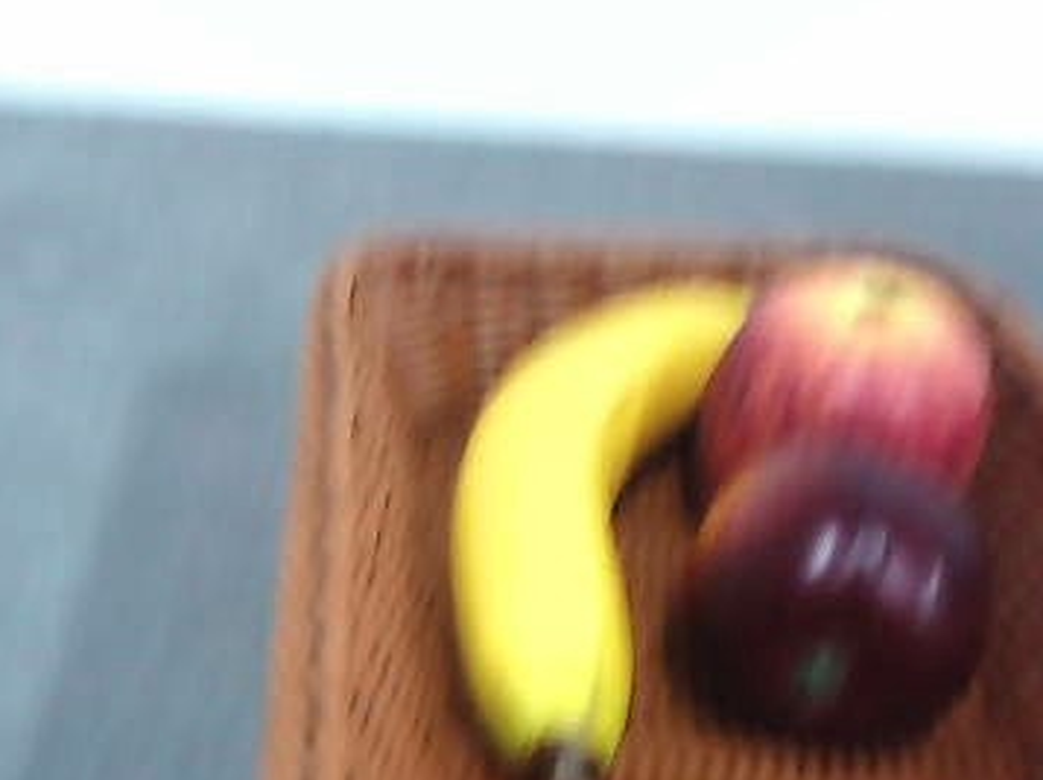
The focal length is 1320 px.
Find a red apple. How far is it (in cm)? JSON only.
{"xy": [854, 363], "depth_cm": 32.3}
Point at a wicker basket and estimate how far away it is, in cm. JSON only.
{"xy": [337, 579], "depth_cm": 25.6}
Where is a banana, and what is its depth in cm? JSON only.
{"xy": [547, 536], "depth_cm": 30.2}
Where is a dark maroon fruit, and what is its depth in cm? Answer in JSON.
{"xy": [831, 597], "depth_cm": 27.7}
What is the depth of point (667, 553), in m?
0.374
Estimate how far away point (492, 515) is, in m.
0.311
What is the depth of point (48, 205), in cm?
59.2
